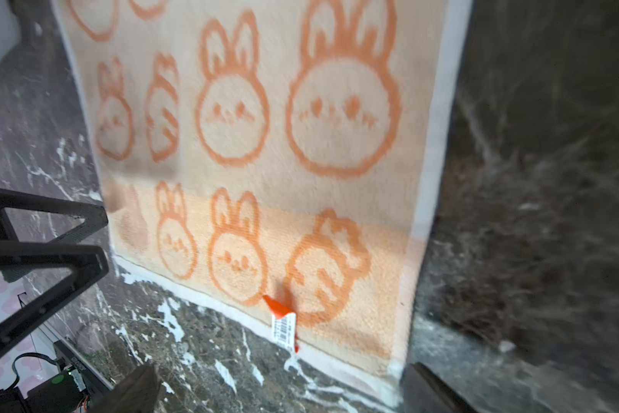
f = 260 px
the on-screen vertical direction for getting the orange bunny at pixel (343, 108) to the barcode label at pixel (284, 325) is down
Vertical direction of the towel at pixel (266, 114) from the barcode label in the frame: up
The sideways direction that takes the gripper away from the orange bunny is left.
